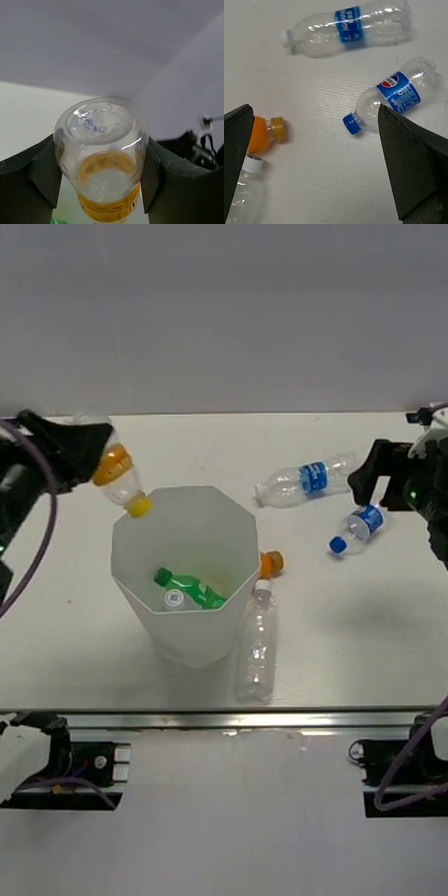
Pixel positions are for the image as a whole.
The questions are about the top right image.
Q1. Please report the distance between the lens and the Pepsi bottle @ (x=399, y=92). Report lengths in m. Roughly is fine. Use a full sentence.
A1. In this image, the depth of the Pepsi bottle @ (x=399, y=92) is roughly 0.33 metres.

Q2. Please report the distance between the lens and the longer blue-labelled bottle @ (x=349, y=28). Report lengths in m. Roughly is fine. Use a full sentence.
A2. In this image, the depth of the longer blue-labelled bottle @ (x=349, y=28) is roughly 0.38 metres.

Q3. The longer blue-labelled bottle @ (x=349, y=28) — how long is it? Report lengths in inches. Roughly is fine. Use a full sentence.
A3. The physical length of the longer blue-labelled bottle @ (x=349, y=28) comes to roughly 9 inches.

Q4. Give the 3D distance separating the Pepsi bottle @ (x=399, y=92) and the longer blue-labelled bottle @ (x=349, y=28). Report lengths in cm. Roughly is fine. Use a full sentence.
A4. The vector from the Pepsi bottle @ (x=399, y=92) to the longer blue-labelled bottle @ (x=349, y=28) has a length of 13 centimetres.

